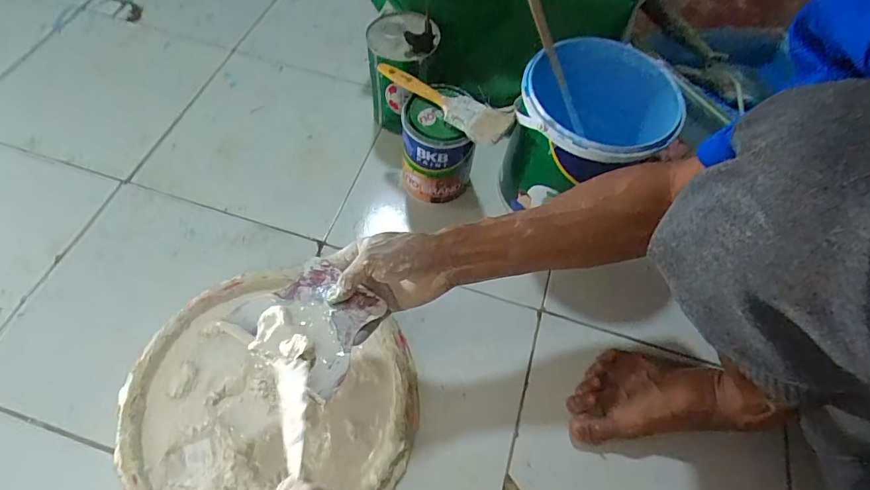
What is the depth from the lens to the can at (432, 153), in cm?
61.7
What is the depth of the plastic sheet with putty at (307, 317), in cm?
40.8
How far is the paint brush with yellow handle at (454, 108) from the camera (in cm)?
56.8
